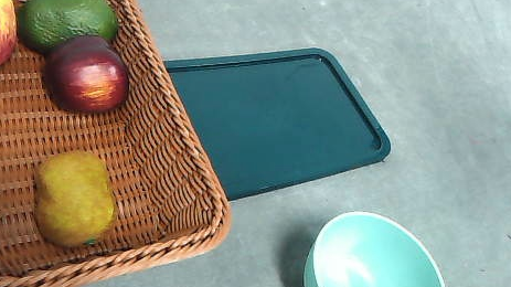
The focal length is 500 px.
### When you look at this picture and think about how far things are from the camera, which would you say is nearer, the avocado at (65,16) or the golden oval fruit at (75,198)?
It looks like the golden oval fruit is nearer.

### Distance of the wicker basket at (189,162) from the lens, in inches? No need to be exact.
It's 15 inches away.

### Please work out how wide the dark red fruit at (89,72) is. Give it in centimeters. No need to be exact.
Around 7 centimeters across.

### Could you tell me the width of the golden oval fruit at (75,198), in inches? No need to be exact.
Best guess: 2 inches.

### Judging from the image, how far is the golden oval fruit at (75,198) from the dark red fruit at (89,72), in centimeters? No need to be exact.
The distance is about 11 centimeters.

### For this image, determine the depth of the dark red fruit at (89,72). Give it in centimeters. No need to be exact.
The depth is 39 centimeters.

